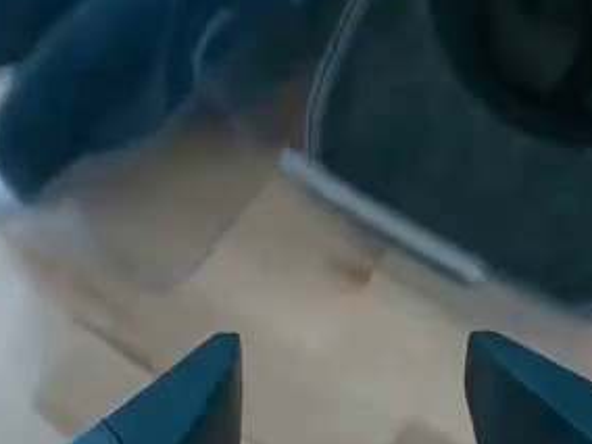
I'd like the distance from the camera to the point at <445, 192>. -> 10.9in.
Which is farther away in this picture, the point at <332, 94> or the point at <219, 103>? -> The point at <219, 103>.
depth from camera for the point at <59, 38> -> 10.4in.
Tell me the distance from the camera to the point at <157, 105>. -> 12.0in.
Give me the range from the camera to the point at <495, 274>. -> 10.3in.
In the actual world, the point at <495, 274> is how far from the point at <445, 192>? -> 1.5in.
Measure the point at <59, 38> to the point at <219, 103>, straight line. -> 4.3in.
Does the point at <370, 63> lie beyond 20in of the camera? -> No.
